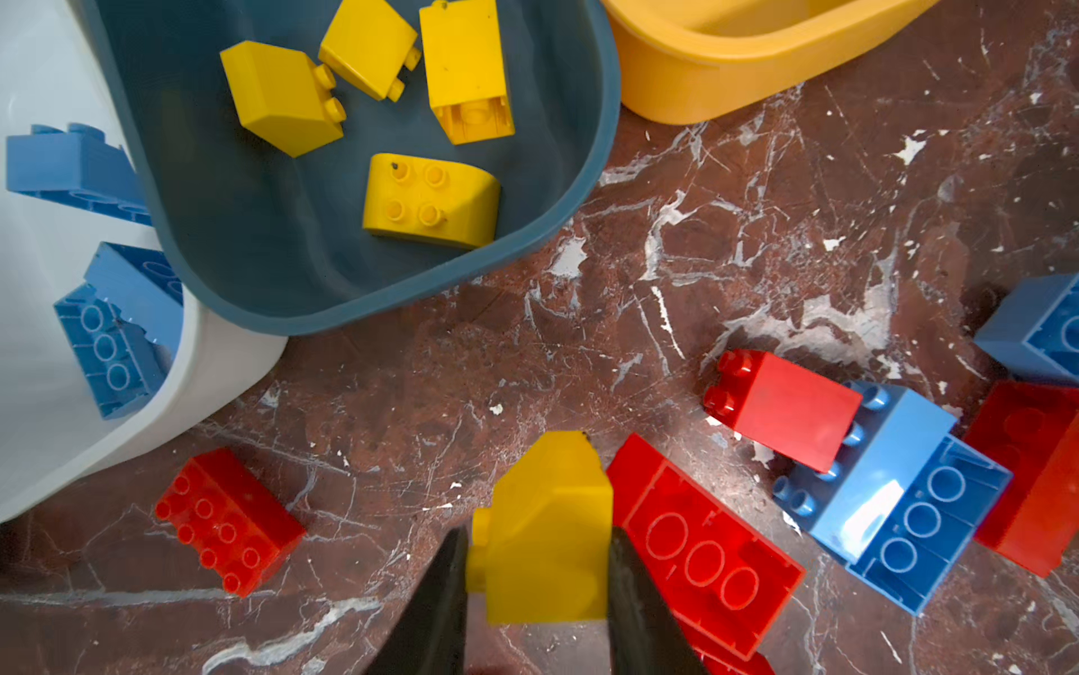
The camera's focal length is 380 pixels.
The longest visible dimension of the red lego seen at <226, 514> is 64 mm.
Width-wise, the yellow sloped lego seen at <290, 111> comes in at 44 mm.
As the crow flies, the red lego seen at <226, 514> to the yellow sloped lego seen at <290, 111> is 181 mm.
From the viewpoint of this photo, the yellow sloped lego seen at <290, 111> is 165 mm away.
